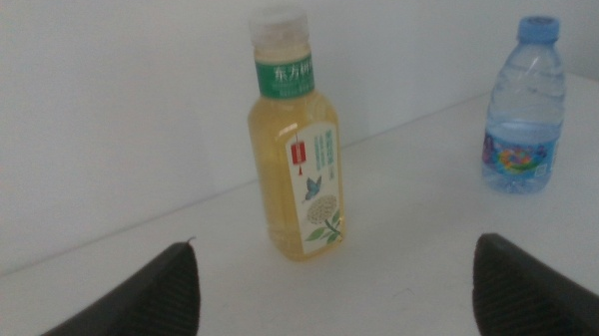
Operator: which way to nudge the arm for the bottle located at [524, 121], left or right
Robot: I'd say right.
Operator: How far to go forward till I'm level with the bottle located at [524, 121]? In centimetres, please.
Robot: Roughly 28.9 cm.
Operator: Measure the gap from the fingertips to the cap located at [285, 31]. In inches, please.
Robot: roughly 8.4 in
